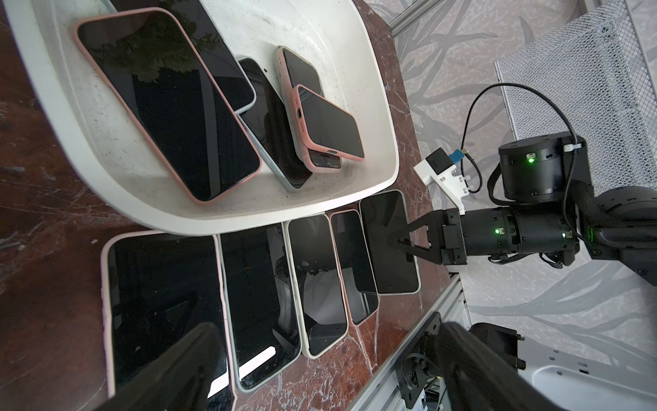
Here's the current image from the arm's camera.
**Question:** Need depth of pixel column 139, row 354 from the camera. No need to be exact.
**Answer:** 158 millimetres.

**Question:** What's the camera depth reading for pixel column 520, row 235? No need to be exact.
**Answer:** 267 millimetres.

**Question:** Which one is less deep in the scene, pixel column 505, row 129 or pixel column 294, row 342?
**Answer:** Pixel column 294, row 342.

